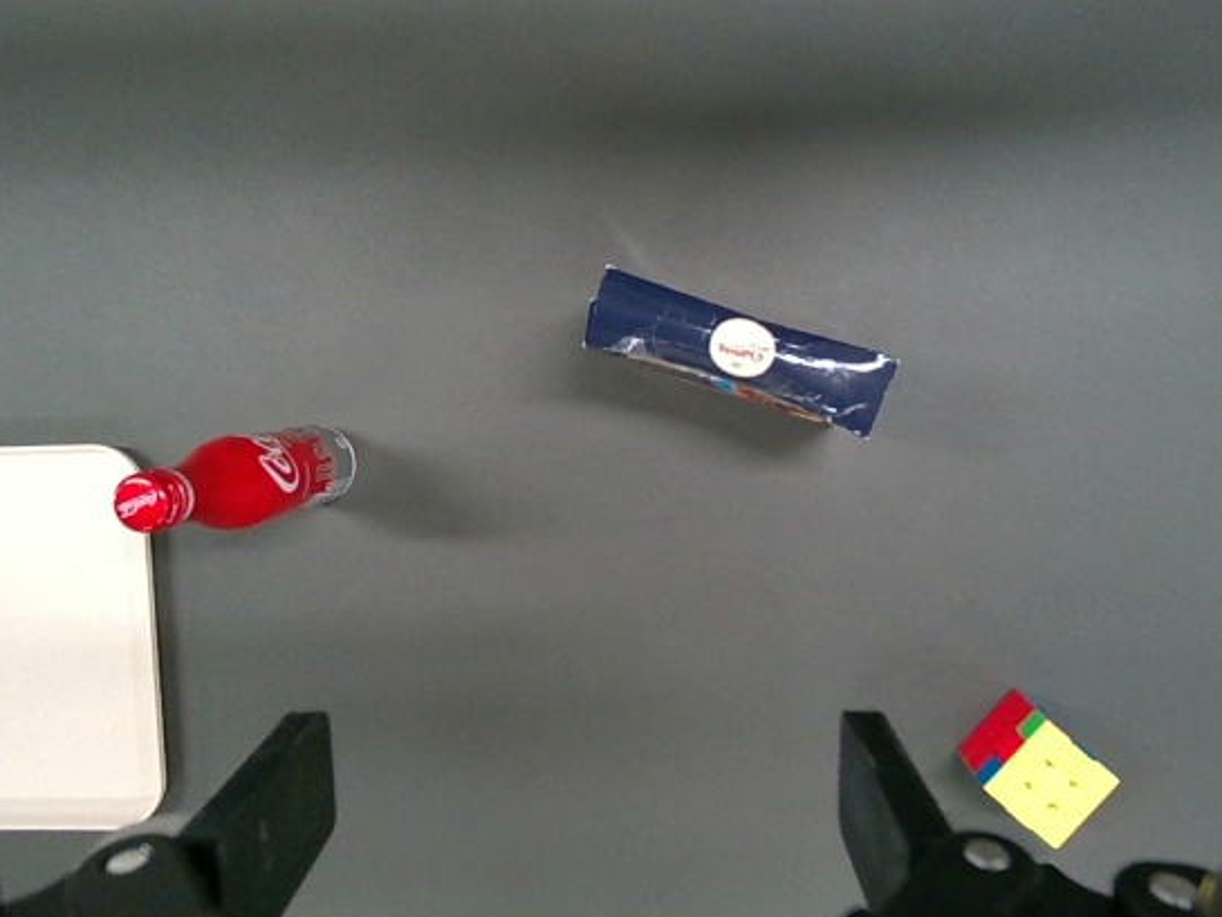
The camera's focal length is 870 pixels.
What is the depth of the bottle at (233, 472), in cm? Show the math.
Real size ≈ 5.0 cm
Opposite edges: (229, 436), (240, 527)
Size in pixels = √((240 − 229)² + (527 − 436)²) = 92 px
Distance = focal length × real size / size in pixels = 870 × 5.0 / 92 = 47.3 cm
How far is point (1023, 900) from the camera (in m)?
0.09
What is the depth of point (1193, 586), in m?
0.55
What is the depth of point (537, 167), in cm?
56.0
